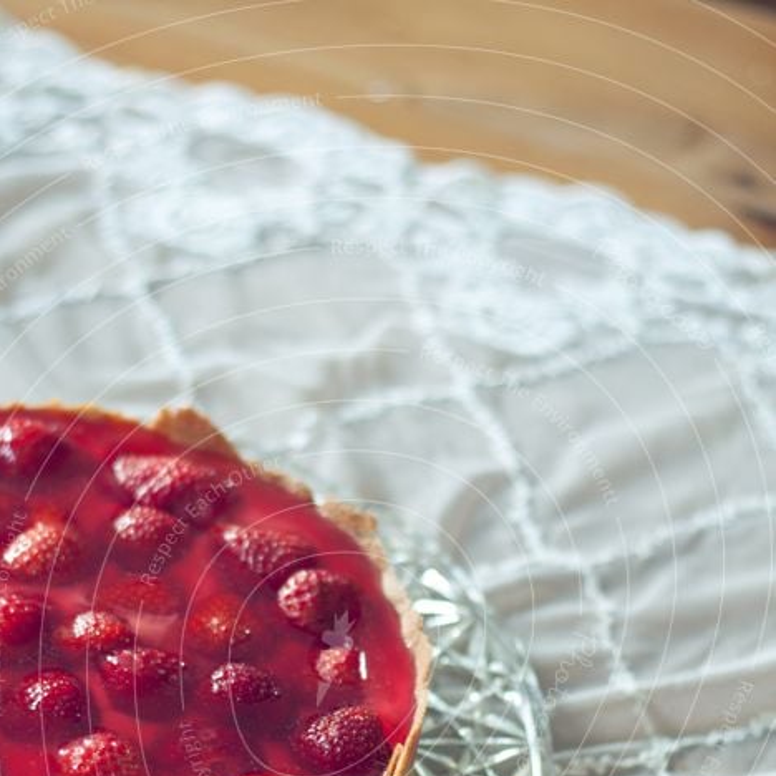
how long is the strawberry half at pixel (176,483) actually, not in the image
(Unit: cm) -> 3.7
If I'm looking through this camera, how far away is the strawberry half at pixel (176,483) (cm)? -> 75.3
